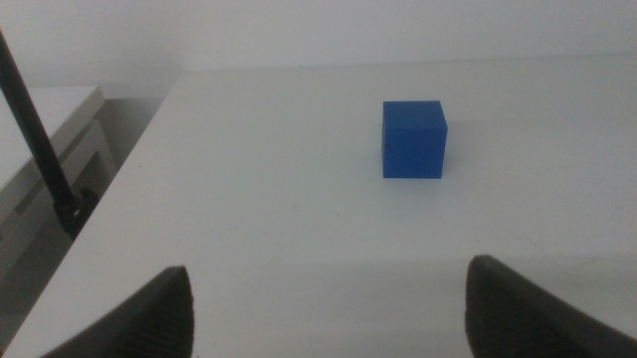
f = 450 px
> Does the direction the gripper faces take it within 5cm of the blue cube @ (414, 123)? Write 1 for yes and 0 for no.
0
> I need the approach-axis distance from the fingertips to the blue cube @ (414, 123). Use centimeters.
Around 24.5cm.
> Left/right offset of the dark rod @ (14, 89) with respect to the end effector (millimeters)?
Left by 258mm.
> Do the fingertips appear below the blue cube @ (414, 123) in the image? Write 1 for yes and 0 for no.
1.
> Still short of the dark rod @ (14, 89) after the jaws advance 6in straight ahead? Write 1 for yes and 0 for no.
1
